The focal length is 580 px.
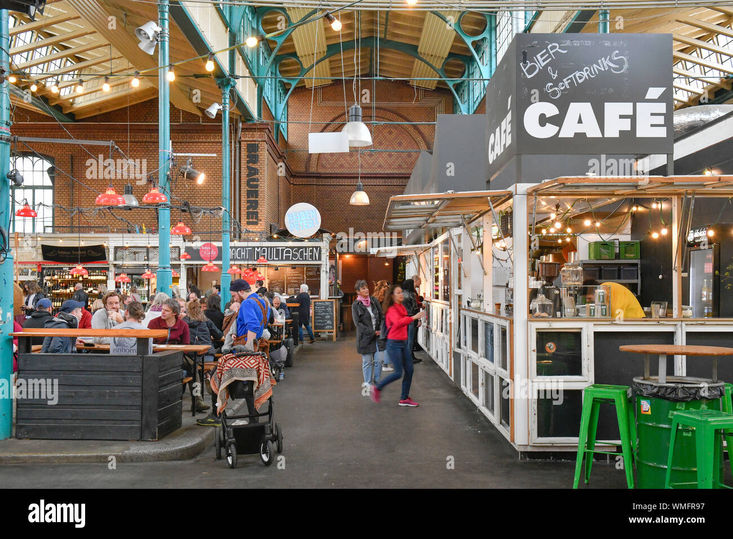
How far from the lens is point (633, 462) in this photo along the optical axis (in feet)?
15.6

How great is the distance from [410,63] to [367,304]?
18.7 meters

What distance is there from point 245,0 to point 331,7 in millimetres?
1480

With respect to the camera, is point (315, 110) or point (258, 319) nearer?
point (258, 319)

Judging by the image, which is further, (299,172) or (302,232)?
(299,172)

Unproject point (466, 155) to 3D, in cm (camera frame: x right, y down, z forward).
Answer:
(207, -236, 1191)

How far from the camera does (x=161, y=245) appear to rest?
9555mm

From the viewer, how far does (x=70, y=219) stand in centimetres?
2153

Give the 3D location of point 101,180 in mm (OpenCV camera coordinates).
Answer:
(-9994, -3345, 21750)

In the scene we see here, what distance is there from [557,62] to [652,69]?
0.91 m

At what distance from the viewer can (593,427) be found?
4.50 meters

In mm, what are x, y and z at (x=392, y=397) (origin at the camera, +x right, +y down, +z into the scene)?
(378, 1880, 8500)

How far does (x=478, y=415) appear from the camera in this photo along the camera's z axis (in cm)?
727

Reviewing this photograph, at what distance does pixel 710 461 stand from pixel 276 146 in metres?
21.5

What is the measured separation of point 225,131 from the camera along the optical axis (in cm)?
1598

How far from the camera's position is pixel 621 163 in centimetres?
725

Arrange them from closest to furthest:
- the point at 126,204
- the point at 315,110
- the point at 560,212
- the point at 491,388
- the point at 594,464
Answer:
the point at 594,464, the point at 491,388, the point at 560,212, the point at 126,204, the point at 315,110

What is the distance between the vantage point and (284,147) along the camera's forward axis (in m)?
26.3

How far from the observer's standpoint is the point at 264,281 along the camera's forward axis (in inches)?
826

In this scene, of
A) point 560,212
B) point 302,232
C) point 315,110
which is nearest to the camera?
point 560,212

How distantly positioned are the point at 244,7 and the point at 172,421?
15418 mm

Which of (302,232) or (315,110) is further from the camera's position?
(315,110)
